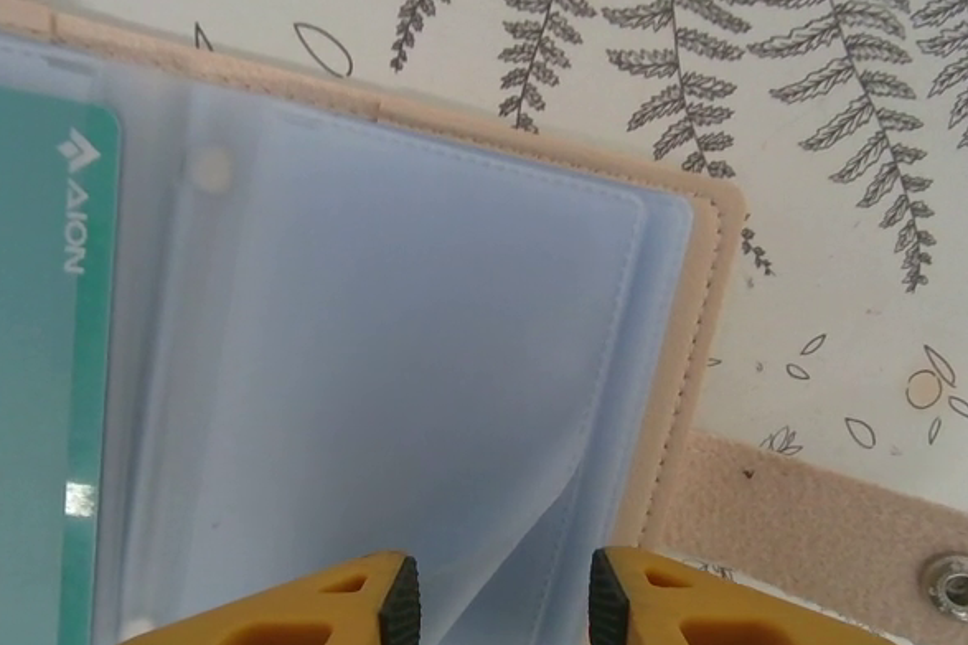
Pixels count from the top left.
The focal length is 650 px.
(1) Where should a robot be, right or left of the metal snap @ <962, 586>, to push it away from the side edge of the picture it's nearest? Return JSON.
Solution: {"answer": "right"}
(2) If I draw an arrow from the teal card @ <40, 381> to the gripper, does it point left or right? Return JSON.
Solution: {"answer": "right"}
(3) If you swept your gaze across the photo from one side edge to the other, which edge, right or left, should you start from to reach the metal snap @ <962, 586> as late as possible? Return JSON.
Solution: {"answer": "left"}
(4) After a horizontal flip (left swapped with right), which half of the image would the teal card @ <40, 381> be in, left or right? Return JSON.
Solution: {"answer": "right"}
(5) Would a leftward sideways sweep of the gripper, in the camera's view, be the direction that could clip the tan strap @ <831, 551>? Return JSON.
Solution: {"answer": "no"}
